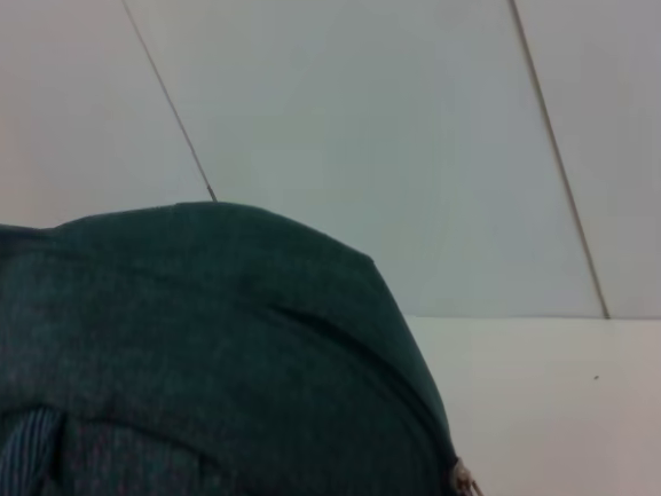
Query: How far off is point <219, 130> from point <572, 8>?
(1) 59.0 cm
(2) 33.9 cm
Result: (2) 33.9 cm
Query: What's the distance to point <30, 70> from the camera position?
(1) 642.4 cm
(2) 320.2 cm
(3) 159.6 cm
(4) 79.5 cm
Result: (4) 79.5 cm
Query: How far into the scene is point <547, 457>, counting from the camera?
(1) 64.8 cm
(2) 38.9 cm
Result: (2) 38.9 cm
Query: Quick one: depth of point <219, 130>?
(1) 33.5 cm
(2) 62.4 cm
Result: (2) 62.4 cm
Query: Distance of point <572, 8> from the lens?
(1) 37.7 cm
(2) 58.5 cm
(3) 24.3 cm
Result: (1) 37.7 cm
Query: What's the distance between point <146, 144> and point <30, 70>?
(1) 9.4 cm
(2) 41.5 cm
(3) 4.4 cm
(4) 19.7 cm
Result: (4) 19.7 cm
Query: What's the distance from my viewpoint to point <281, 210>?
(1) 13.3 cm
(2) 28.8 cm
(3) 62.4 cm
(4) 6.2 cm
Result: (3) 62.4 cm
